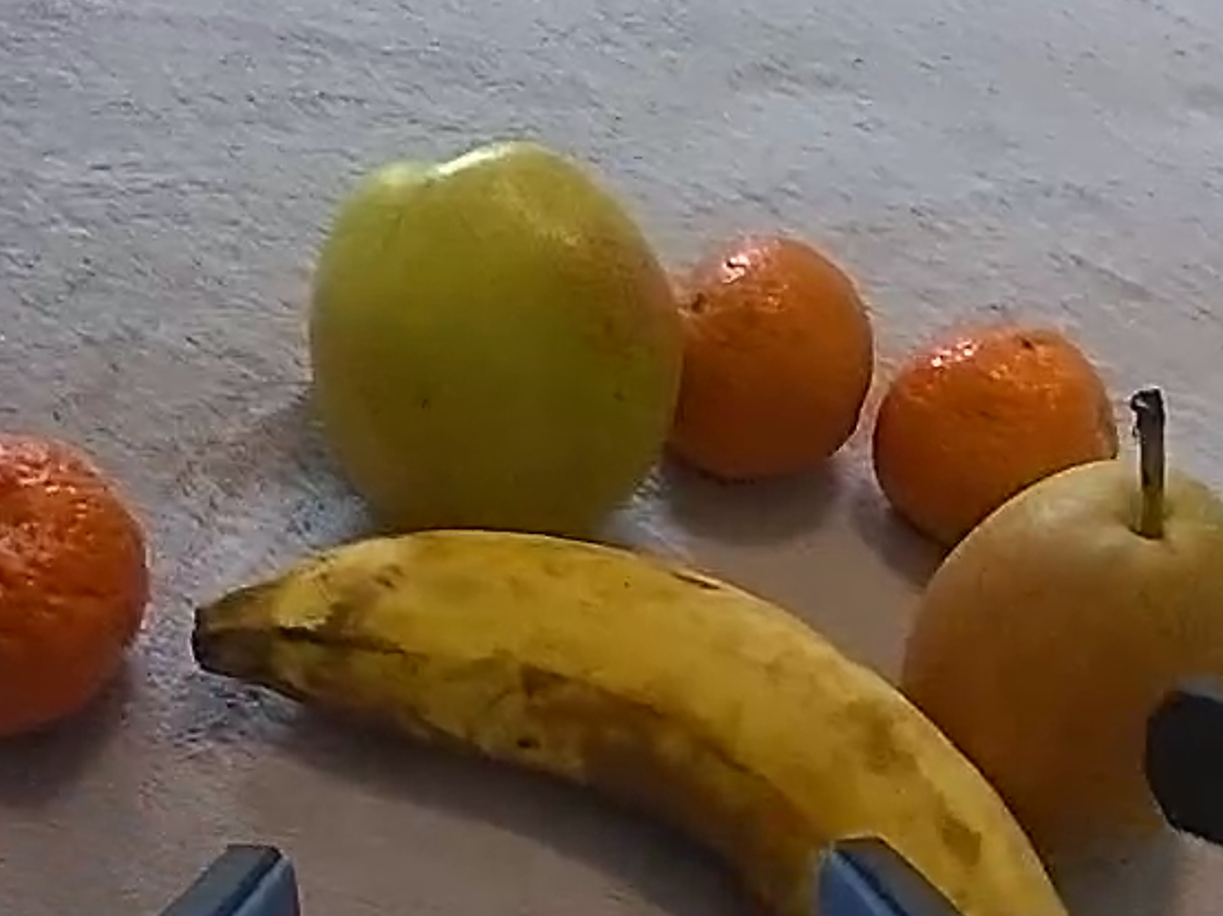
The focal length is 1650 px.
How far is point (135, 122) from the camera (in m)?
0.336
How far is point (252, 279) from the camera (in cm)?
31.2
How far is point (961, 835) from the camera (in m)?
0.227
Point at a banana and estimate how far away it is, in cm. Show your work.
Pixel: (650, 683)
Opposite edges: (312, 559), (1047, 879)
Span in pixels = √((1047 - 312)² + (879 - 559)²) = 802 px
Actual span ≈ 11.8 cm
Distance from the camera = focal length × actual span / span in pixels = 1650 × 11.8 / 802 = 24.3 cm
